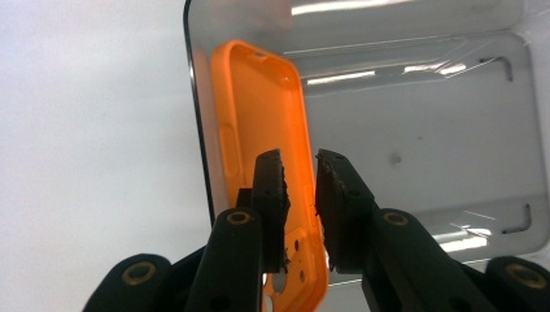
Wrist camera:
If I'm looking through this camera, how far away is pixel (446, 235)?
Maybe 0.204 metres.
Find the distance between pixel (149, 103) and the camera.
Depth: 0.195 metres.
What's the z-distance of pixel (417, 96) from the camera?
0.201 metres.
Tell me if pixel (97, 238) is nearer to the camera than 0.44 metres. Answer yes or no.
Yes
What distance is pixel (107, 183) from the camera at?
It's about 0.195 metres away.
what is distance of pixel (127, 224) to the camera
It's 0.196 metres away.
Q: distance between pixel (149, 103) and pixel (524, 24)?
0.274 metres
